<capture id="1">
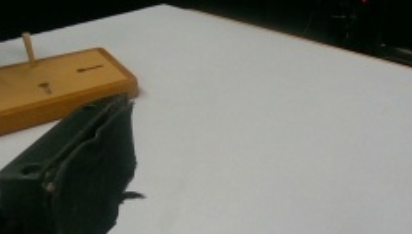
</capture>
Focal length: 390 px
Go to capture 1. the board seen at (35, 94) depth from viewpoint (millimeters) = 394
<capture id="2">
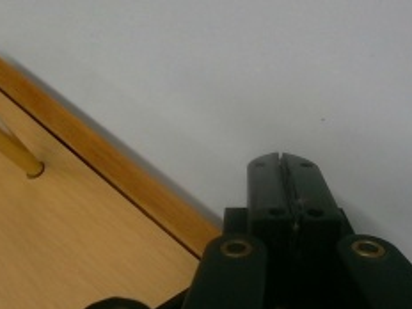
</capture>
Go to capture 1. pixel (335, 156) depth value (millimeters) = 319
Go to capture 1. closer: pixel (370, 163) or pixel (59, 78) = pixel (370, 163)
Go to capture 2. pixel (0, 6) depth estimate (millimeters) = 211
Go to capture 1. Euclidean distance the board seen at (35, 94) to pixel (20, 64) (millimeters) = 93
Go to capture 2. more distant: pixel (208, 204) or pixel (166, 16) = pixel (166, 16)
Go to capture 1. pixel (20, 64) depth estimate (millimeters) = 465
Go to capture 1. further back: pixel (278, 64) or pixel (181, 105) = pixel (278, 64)
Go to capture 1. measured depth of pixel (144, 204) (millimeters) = 284
